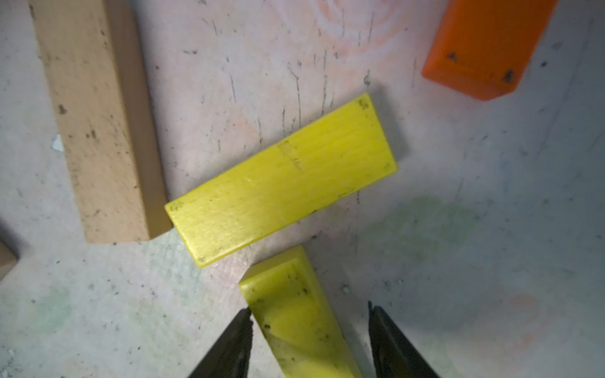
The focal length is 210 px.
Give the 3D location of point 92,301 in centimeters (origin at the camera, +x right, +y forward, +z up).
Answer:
(-11.5, 11.4, -5.3)

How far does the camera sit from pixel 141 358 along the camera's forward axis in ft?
0.386

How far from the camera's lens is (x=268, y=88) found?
9.2 centimetres

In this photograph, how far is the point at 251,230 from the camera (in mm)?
87

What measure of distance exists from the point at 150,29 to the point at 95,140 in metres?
0.050

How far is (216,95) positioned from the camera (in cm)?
9.4

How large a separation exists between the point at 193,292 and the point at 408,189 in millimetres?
115

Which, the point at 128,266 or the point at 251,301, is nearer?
the point at 251,301

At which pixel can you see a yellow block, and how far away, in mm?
(288, 294), 86 mm

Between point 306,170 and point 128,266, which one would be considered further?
point 128,266

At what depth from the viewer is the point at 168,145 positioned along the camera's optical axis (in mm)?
99

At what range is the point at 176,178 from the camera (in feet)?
0.332

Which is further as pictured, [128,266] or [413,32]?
[128,266]

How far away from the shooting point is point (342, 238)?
0.099 meters

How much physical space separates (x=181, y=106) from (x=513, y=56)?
5.03 inches

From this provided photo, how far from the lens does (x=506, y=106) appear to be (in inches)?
3.30

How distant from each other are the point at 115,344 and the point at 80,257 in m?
0.049

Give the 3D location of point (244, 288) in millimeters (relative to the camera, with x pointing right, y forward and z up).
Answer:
(-25, 88, -35)
